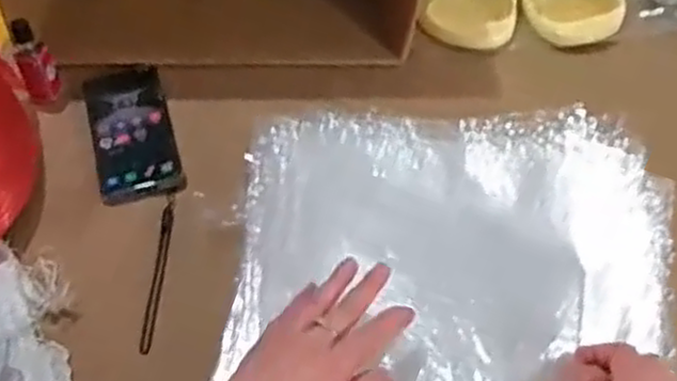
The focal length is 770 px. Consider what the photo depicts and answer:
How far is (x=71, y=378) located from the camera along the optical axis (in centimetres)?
57.6

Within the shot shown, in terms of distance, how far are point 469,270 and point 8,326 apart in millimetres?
366

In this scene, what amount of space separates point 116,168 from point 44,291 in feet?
0.449

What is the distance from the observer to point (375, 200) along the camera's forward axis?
2.140ft

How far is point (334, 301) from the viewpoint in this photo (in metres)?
0.544

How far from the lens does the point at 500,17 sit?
835 mm

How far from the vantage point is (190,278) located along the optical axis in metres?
0.632

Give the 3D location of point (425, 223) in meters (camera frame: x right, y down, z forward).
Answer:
(0.072, 0.029, 0.646)

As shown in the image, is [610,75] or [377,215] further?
[610,75]

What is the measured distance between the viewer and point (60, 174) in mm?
691

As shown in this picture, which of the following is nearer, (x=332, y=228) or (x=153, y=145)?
(x=332, y=228)

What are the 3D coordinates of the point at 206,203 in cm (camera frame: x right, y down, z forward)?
(-11.6, 1.2, 67.3)

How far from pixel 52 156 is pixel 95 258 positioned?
0.120m

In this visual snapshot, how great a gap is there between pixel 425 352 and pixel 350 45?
0.362 m

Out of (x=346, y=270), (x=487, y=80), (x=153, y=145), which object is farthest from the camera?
(x=487, y=80)

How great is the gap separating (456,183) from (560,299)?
0.134 meters

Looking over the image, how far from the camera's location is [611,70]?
0.822 meters

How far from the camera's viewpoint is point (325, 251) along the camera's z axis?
616 mm

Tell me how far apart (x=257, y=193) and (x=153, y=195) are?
0.107 metres

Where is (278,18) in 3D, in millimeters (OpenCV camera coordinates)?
(-64, -177, 823)

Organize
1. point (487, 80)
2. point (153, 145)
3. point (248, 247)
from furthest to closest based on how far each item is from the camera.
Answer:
point (487, 80), point (153, 145), point (248, 247)

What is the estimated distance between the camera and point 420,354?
56.5 cm

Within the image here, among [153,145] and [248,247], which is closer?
[248,247]
